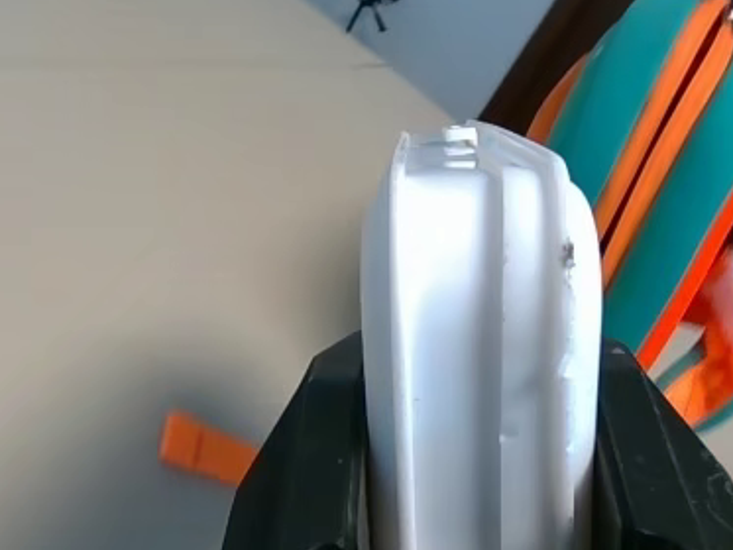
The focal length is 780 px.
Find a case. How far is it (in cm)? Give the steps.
Position in the image: (484, 380)
Endpoints: (365, 400), (595, 390)
Size in the image = sqrt((595 - 365)^2 + (400 - 390)^2) = 230 px
Physical size: about 2.7 cm
Distance from the camera = focal length * physical size / size in the image = 780 * 2.7 / 230 = 9.2 cm
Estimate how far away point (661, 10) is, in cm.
31.6
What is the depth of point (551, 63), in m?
2.375
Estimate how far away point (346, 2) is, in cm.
257.0
